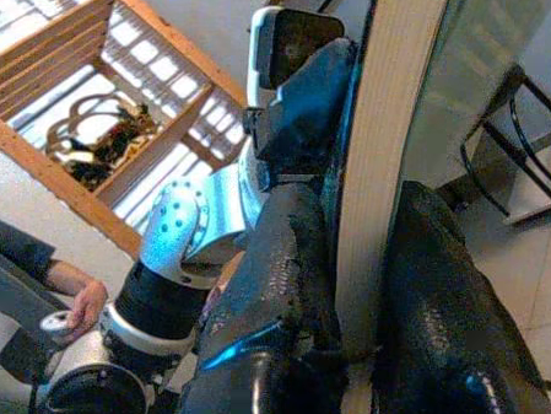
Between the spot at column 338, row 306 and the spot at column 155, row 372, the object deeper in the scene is the spot at column 155, row 372.
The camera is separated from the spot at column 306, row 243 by 3 inches.
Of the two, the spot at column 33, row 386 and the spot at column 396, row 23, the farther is the spot at column 33, row 386.
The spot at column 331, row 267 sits 3 inches from the camera.
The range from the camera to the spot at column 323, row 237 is 3 inches.
